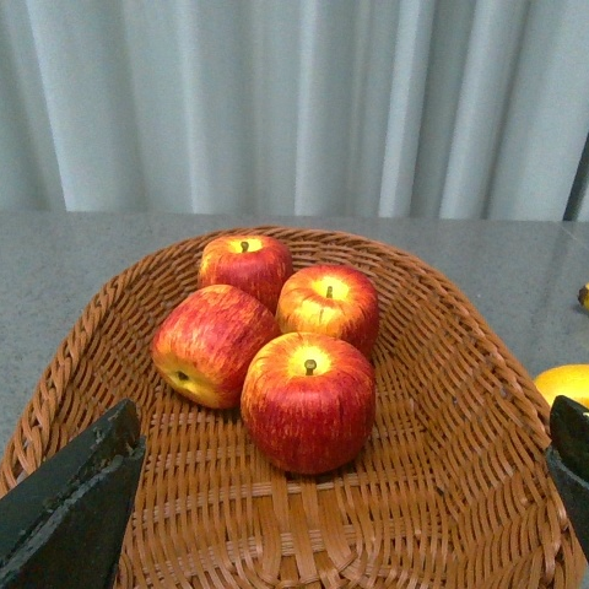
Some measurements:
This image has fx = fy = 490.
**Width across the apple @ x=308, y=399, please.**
6.7 cm

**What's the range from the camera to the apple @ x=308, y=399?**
22.6 cm

